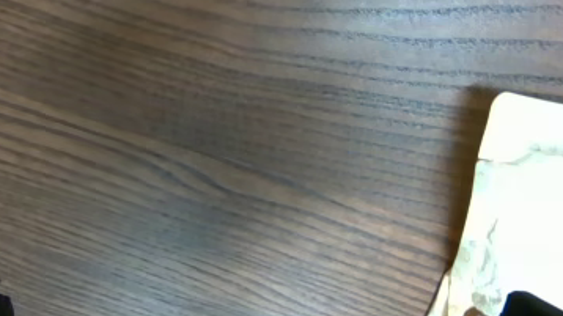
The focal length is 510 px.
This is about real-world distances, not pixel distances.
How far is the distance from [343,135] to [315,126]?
1.3cm

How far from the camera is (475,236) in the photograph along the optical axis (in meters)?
0.216

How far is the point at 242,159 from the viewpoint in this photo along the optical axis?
23.5 centimetres

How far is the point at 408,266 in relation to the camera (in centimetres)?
24.9

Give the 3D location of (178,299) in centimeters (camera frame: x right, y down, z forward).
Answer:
(-5.2, 7.0, 25.5)

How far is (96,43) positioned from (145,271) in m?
0.112

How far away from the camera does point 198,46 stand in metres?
0.220

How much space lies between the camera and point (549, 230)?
0.671 ft

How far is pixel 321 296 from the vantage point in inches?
10.00

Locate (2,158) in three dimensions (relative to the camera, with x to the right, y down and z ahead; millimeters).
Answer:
(-133, 0, 234)

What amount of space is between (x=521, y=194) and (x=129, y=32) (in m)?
0.175

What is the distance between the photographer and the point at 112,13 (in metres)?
0.216

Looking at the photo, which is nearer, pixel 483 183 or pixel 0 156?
pixel 483 183

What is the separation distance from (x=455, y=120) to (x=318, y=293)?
10.4 centimetres

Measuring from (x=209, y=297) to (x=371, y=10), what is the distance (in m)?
0.156

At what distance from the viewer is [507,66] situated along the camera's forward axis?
0.223 m

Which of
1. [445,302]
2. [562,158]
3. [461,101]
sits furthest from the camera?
[445,302]

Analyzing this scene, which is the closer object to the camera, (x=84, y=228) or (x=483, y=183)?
(x=483, y=183)

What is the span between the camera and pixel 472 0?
21.5cm

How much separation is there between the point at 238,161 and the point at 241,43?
54mm

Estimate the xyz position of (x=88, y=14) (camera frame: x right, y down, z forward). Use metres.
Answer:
(-0.085, -0.063, 0.216)

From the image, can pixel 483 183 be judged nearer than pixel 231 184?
Yes

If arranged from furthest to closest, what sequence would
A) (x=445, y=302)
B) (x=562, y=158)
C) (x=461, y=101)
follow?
(x=445, y=302) → (x=461, y=101) → (x=562, y=158)
